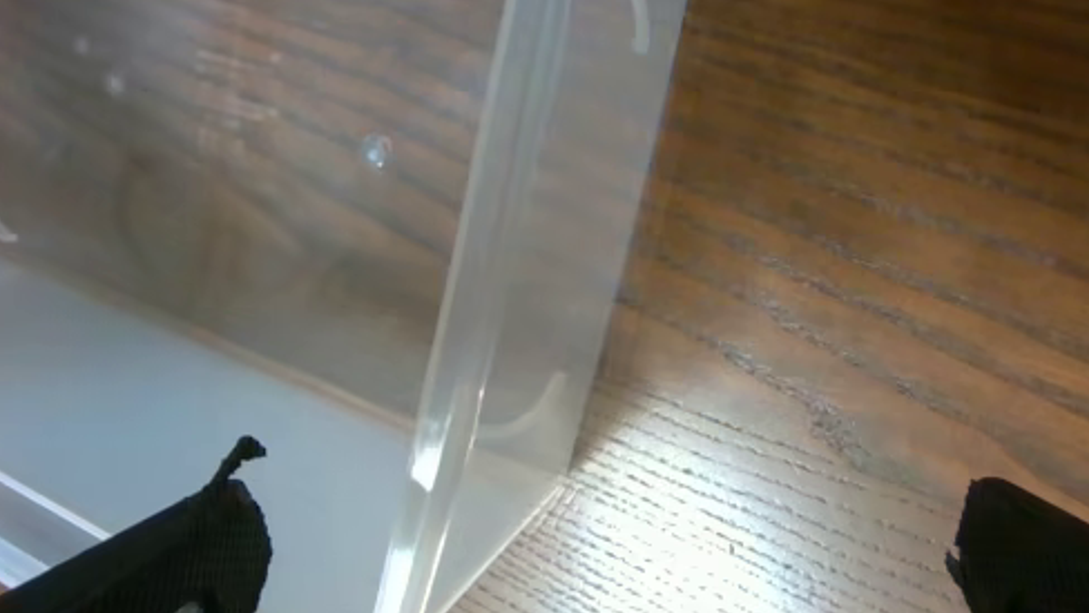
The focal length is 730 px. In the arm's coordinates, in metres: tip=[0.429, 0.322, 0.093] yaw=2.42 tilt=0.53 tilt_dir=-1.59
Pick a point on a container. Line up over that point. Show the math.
Container: at (282, 96)
Going straight down, the gripper lands at: (744, 397)
Error right in the image ~ -0.151 m
Error up in the image ~ 0.088 m
Image right, in the arm's axes = (cos(yaw), sin(yaw)) = (cos(2.42), sin(2.42)) = (-0.751, 0.661)
Image up, in the arm's axes = (-sin(yaw), cos(yaw)) = (-0.661, -0.751)
Move = error right * image right + error up * image up = -0.151 * (-0.751, 0.661) + 0.088 * (-0.661, -0.751) = (0.055, -0.166) m
Target = tip + move = (0.429, 0.322) + (0.055, -0.166) = (0.484, 0.156) m
Length of the move = sqrt(0.055**2 + (-0.166)**2) = 0.175 m
Already lined up (within 0.02 m)? 0.175 >= 0.02, so no
